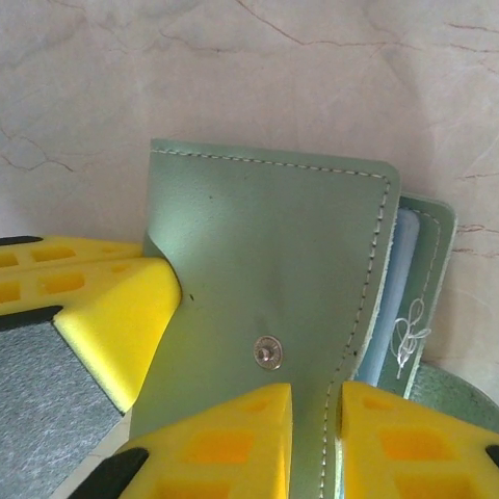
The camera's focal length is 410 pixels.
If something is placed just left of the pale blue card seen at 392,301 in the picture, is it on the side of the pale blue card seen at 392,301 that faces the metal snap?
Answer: yes
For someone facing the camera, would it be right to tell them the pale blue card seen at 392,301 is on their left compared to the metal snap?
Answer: yes
